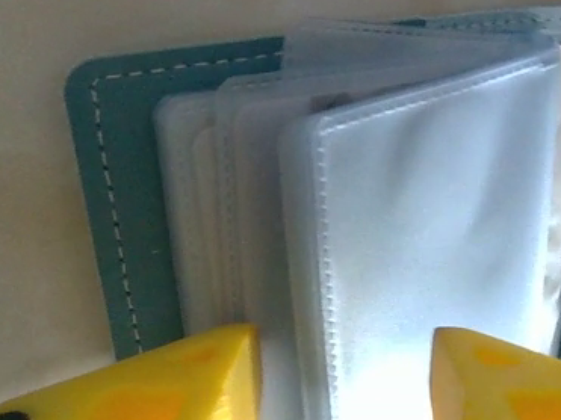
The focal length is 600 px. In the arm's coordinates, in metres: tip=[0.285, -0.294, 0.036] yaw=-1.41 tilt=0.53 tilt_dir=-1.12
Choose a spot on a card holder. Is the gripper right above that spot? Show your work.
Card holder: pixel (416, 188)
Going straight down, the gripper lands at: (345, 356)
Error right in the picture ≈ 0.012 m
Error up in the picture ≈ 0.026 m
Picture right, in the arm's axes = (cos(yaw), sin(yaw)) = (cos(-1.41), sin(-1.41)) = (0.160, -0.987)
Picture up, in the arm's axes = (-sin(yaw), cos(yaw)) = (0.987, 0.160)
Move = error right * picture right + error up * picture up = 0.012 * (0.160, -0.987) + 0.026 * (0.987, 0.160) = (0.028, -0.008) m
Target = tip + move = (0.285, -0.294) + (0.028, -0.008) = (0.313, -0.302) m
Length of the move = sqrt(0.028^2 + (-0.008)^2) = 0.029 m
Lined up (within 0.02 m)? 0.029 >= 0.02, so no
